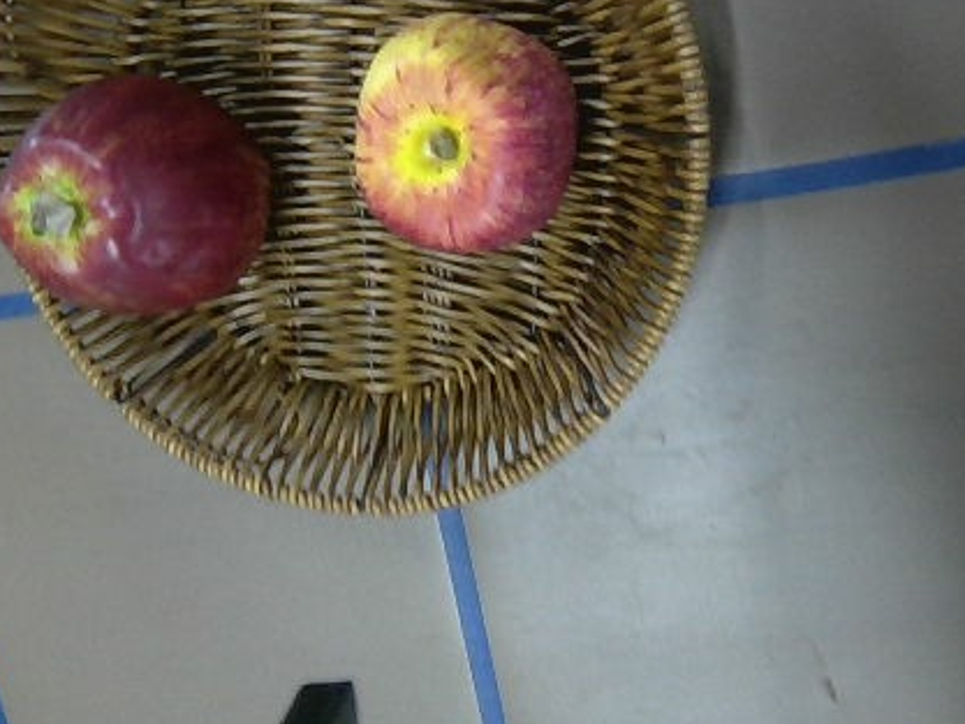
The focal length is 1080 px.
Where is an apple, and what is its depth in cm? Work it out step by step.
Location: (468, 112)
Edge pixels: (458, 252), (473, 16)
Size in the image = sqrt((473 - 458)^2 + (252 - 16)^2) = 236 px
Physical size: about 7.1 cm
Distance = focal length * physical size / size in the image = 1080 * 7.1 / 236 = 32.5 cm
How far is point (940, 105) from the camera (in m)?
0.353
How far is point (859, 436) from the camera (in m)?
0.390
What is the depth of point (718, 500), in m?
0.407
